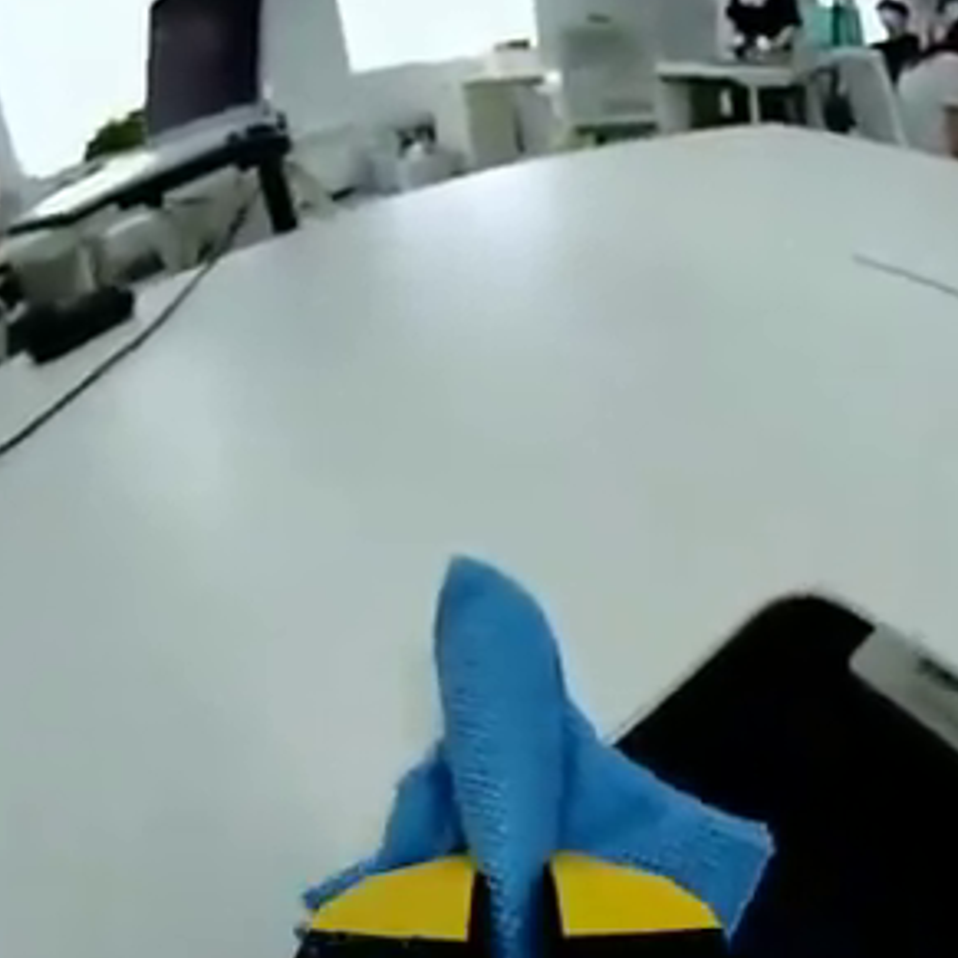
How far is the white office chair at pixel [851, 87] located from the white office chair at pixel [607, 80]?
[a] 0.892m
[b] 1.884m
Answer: [b]
